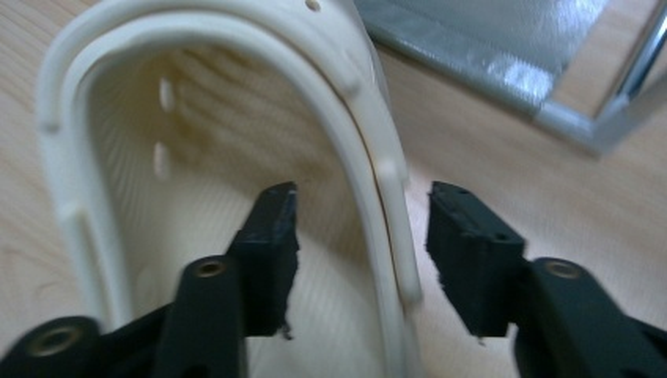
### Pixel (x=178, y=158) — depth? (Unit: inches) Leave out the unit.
6.6

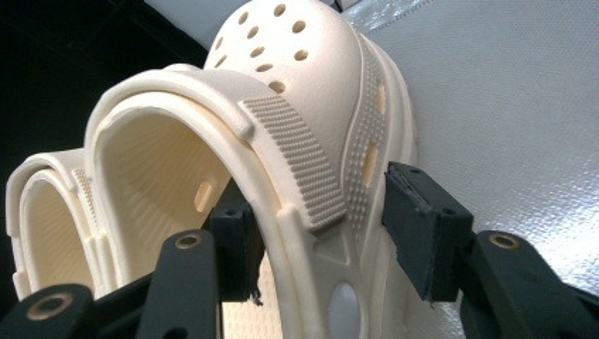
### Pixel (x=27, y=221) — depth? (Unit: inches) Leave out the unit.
6.5

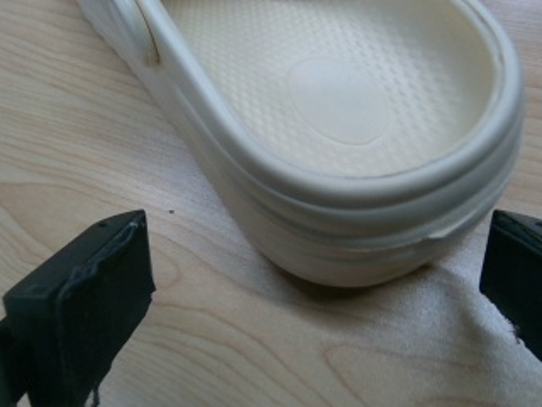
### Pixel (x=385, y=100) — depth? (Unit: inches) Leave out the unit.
4.2

